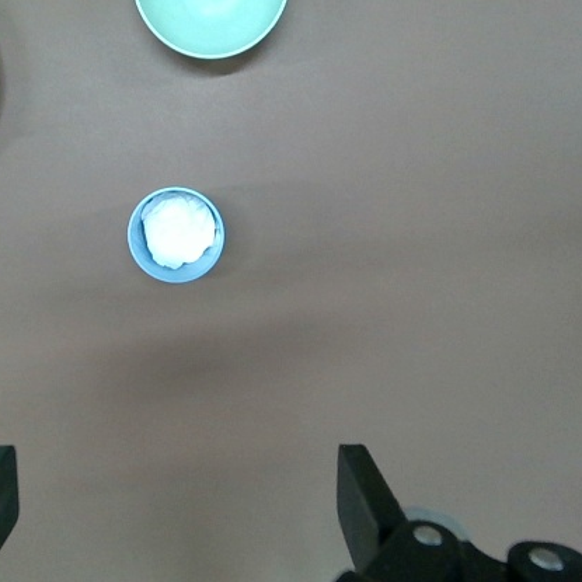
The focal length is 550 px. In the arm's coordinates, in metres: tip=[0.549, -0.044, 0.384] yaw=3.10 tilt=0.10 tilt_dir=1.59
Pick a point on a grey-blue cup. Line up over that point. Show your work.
Grey-blue cup: at (188, 272)
Spot straight below the gripper: (199, 244)
Error right in the picture ≈ -0.010 m
Error up in the picture ≈ -0.024 m
Picture right, in the arm's axes = (cos(yaw), sin(yaw)) = (cos(3.10), sin(3.10)) = (-0.999, 0.042)
Picture up, in the arm's axes = (-sin(yaw), cos(yaw)) = (-0.042, -0.999)
Move = error right * picture right + error up * picture up = -0.010 * (-0.999, 0.042) + (-0.024) * (-0.042, -0.999) = (0.011, 0.024) m
Goal = tip + move = (0.549, -0.044) + (0.011, 0.024) = (0.560, -0.020) m
Distance to move = sqrt(0.011^2 + 0.024^2) = 0.026 m
Lined up to begin with (within 0.02 m)? 0.026 >= 0.02, so no
